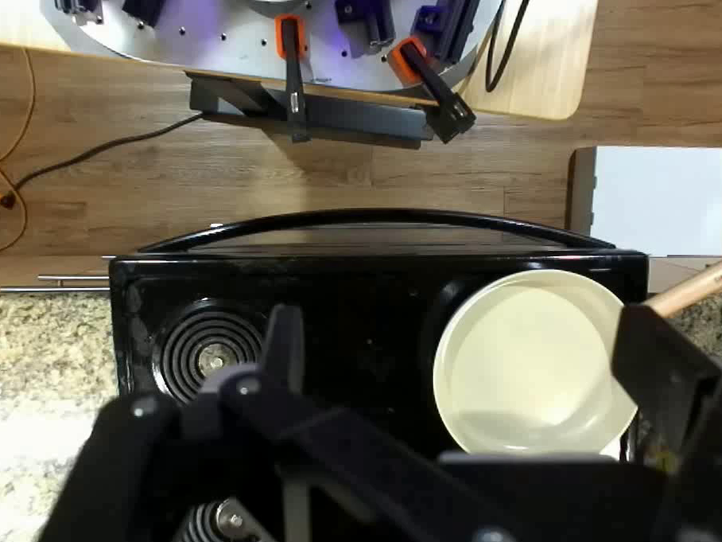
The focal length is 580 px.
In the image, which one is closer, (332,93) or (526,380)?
(332,93)

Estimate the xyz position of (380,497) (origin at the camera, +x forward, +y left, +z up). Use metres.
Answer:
(0.080, -0.003, -0.031)

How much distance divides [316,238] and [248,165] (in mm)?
836

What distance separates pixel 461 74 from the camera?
1.961ft

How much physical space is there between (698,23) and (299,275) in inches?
58.47

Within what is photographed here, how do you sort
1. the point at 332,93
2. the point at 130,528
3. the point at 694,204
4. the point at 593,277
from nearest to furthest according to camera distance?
the point at 130,528
the point at 332,93
the point at 593,277
the point at 694,204

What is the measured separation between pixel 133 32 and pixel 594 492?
61.0 centimetres

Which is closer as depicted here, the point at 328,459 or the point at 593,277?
the point at 328,459

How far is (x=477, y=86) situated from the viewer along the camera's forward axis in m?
0.605

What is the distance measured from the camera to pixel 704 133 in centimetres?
169.5

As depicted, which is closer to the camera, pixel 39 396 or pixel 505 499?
pixel 505 499

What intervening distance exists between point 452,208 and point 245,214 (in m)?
0.604

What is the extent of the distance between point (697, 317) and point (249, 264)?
738mm

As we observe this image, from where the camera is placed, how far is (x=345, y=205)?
1694 millimetres

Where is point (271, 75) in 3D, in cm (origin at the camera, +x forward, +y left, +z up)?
(58.5, 9.0, 19.6)

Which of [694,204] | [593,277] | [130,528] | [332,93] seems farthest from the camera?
[694,204]

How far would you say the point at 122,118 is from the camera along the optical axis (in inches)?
64.76

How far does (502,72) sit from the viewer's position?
23.91 inches

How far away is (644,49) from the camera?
165.6 centimetres

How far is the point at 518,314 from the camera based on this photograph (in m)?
0.855

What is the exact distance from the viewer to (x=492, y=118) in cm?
167.3

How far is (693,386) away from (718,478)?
4.8 centimetres

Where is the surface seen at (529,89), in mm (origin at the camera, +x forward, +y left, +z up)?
(614, -176, 190)
